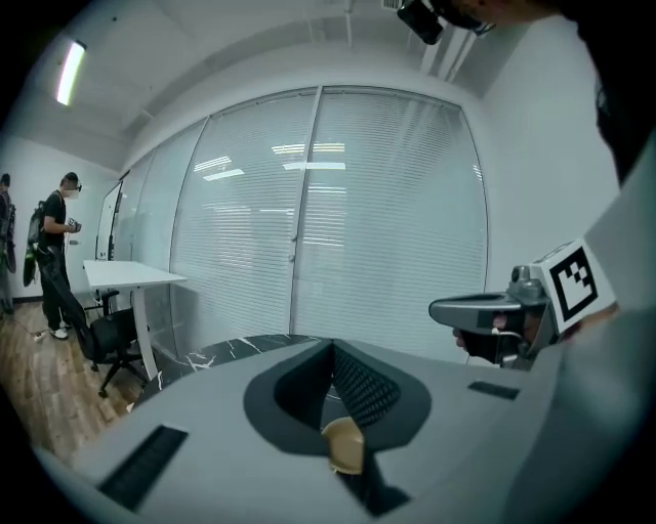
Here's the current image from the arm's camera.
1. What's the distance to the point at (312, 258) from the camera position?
Approx. 77.0 cm.
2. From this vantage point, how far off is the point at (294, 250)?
Approx. 76.2 cm.
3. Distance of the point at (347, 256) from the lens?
Approx. 74.8 cm.
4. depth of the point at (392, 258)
Approx. 71.9 cm.
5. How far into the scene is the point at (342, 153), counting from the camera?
Approx. 75.0 cm.
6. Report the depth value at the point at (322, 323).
Approx. 76.5 cm.
